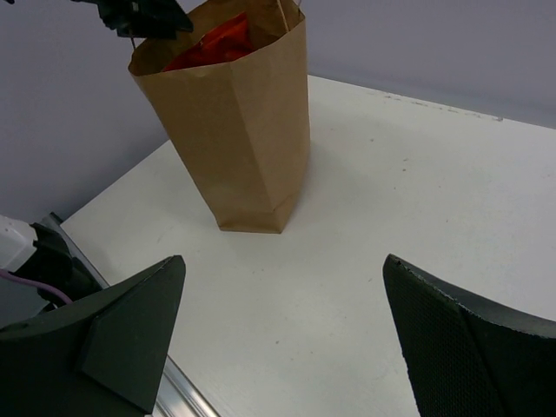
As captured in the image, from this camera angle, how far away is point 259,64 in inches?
15.38

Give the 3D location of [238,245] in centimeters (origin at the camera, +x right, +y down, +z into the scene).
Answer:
(-8.1, 5.5, 59.8)

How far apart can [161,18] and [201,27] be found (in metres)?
0.098

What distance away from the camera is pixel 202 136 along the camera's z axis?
0.455 m

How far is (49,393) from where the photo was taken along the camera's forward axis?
2.60 inches

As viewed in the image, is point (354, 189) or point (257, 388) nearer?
point (257, 388)

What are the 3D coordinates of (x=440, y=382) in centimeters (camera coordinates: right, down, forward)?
(4.3, 4.7, 9.4)

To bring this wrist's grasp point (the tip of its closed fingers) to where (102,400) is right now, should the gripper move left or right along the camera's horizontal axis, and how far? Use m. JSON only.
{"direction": "left", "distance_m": 0.044}

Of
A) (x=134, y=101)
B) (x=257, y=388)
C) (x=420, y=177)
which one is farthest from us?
(x=134, y=101)

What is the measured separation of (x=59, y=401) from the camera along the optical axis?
0.069m

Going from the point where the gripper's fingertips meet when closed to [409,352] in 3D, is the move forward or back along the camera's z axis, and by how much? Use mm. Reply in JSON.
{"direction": "back", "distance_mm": 31}

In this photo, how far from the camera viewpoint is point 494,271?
46.2cm

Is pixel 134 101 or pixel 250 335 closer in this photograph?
pixel 250 335

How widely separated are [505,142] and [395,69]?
30.6cm

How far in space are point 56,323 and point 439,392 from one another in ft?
0.328

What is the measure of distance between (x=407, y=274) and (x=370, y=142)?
60.0 centimetres

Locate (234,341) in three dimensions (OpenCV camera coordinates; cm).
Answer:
(-7.3, 18.3, 48.8)

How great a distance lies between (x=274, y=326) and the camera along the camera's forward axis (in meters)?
0.489

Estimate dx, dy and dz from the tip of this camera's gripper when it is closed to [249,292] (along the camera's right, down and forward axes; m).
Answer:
(-0.054, 0.104, 0.384)

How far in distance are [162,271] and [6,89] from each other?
2.493 ft

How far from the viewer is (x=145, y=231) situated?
0.676m

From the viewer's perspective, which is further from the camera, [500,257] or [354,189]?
[354,189]

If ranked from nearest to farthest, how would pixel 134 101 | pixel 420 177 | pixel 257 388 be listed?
pixel 257 388 < pixel 420 177 < pixel 134 101

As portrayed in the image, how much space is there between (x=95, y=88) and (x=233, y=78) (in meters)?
0.533

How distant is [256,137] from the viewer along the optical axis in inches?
17.65

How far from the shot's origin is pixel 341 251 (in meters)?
0.540

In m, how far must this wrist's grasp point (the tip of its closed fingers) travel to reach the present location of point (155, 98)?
0.356
